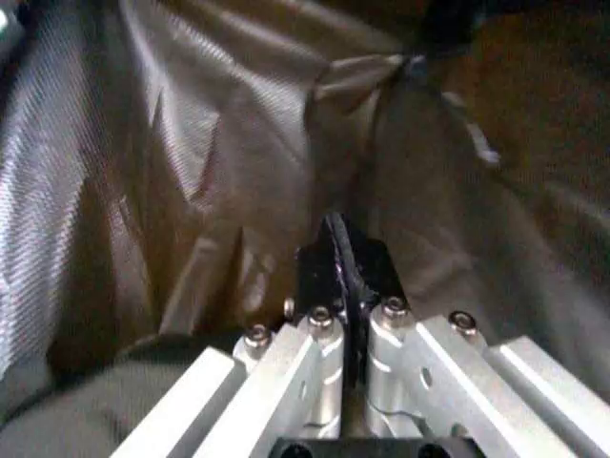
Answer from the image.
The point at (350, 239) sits 12.2 cm from the camera.
